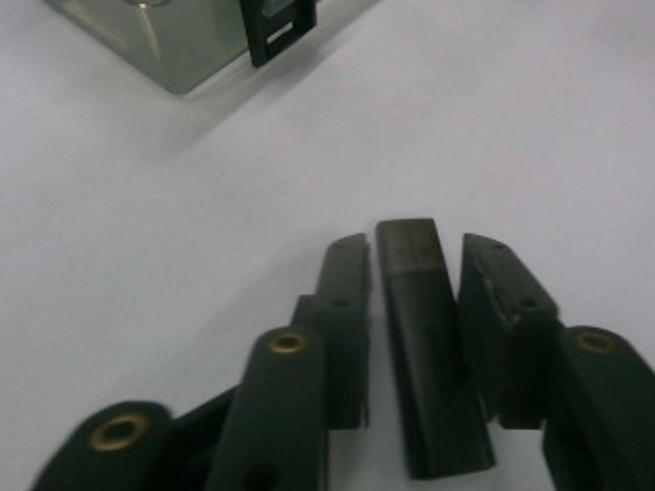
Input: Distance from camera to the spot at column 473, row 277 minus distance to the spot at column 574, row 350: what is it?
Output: 2.0 cm
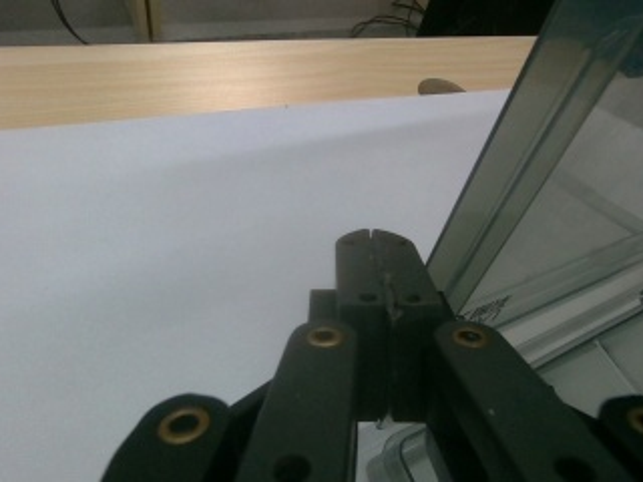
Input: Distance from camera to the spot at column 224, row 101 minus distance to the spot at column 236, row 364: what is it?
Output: 12.4 cm
